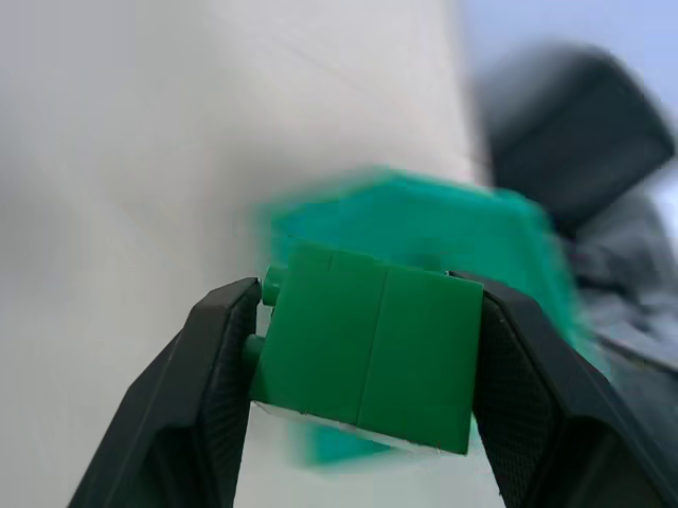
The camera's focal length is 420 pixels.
Q: Estimate the camera's range to the green block @ column 367, row 344.
A: 3.1 in.
Q: please estimate depth for point column 446, row 326
A: 3.1 in.
Q: How far does point column 261, row 374 sit from the green block @ column 367, row 344?
A: 0.8 in.
Q: Along the viewing direction, how far away is point column 234, row 285?
A: 3.6 in.
Q: the depth at point column 564, row 123?
A: 33.6 in.
